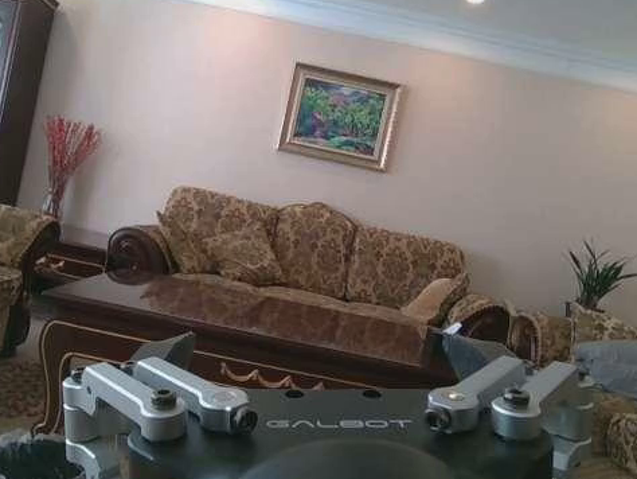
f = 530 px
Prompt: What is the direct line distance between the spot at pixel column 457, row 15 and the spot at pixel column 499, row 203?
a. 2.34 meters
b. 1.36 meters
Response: b

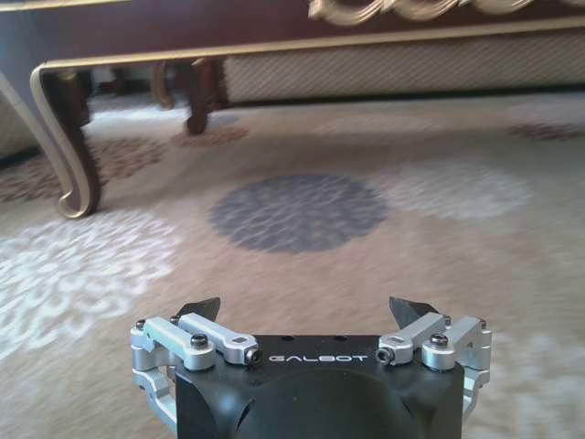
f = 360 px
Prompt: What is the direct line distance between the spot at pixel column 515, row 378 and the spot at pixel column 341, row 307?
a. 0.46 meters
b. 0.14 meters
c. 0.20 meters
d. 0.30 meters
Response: c

